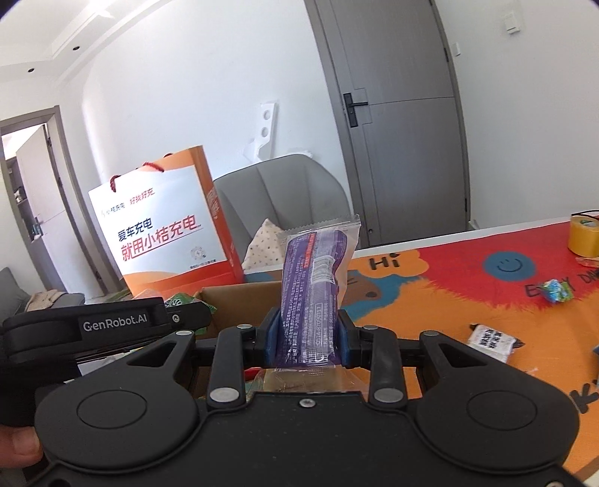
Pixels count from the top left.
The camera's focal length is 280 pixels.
Which object has the greater depth, the point at 124,338 or the point at 103,298? point at 103,298
Quick check: how far is the point at 124,338 from the point at 103,298 (m)? Leave out the unit. 3.14
The point at 231,152 — depth (m)? Leave out the unit. 1.85
How much distance separates the camera from the point at 167,84 (m)? Leave out the unit. 1.64
From the point at 251,71, how far is the point at 231,152 (m)? Leave out the unit. 0.59
